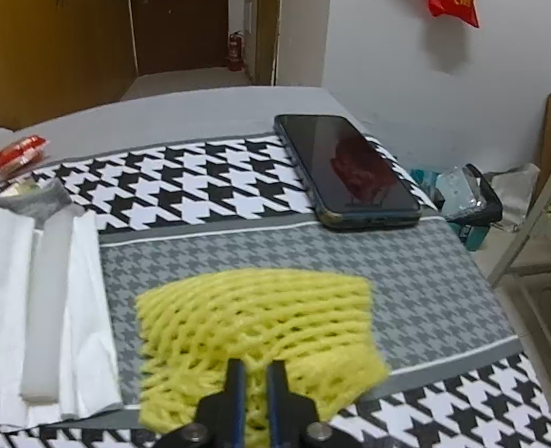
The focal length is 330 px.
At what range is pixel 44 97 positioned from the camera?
4.121 feet

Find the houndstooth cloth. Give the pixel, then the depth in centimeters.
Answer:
(413,270), 18.3 centimeters

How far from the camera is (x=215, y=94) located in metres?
0.393

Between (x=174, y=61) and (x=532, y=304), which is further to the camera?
(x=174, y=61)

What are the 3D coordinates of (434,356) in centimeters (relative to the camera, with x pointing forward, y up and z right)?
(13.9, -6.3, 8.2)

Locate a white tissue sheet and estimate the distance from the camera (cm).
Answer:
(86, 317), 13.1 cm

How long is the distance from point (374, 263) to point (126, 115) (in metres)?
0.325

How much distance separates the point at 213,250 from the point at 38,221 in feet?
0.359

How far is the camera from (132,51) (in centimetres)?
298.5

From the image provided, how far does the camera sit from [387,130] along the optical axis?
1317 mm

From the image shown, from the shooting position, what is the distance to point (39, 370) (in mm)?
107

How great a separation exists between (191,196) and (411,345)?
0.170m

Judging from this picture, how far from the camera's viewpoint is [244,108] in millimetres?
357

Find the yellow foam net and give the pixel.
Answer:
(254, 317)

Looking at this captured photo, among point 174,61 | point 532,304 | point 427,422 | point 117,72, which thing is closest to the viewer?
point 427,422

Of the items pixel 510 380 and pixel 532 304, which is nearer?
pixel 510 380

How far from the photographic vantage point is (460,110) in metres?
1.275

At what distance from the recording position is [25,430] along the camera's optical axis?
92mm

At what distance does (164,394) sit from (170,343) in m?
0.022

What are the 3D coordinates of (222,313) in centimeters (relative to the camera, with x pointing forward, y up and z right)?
(12.6, -3.6, -2.2)
